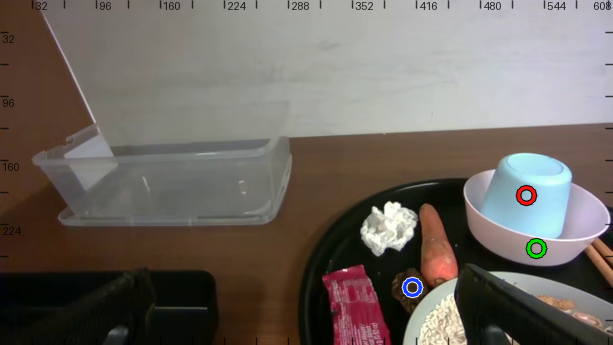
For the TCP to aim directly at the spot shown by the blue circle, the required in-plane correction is 3.6 inches right and 5.4 inches down.
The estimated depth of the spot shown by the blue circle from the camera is 10.7 inches.
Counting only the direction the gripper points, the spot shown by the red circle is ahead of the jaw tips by 6.9 inches.
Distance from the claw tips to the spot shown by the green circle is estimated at 11.0 inches.
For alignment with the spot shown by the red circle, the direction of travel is right.
